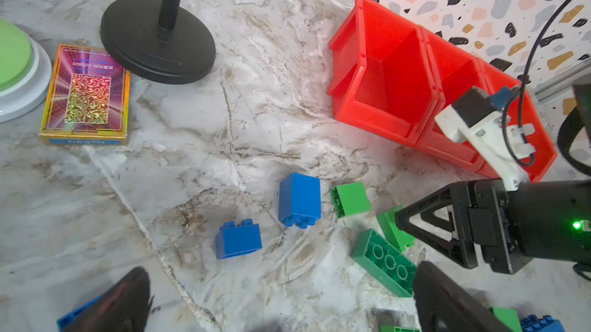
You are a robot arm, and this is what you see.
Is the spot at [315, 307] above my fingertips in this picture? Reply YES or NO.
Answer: NO
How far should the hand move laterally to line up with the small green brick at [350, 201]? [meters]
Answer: 0.081 m right
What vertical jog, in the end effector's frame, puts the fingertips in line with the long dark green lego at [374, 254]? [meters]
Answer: 0.147 m down
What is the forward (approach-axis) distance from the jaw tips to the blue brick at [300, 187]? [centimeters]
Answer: 14.9 cm
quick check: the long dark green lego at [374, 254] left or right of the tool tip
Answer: Right
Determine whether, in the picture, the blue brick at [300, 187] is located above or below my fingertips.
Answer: Above
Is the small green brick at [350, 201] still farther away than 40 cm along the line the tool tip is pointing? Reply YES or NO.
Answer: NO
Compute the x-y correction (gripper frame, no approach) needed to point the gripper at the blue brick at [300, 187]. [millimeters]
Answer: 22 mm right and 76 mm down
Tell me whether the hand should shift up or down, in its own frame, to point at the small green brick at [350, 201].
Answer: Down
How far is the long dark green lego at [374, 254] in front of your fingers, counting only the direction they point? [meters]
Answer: 0.135 m
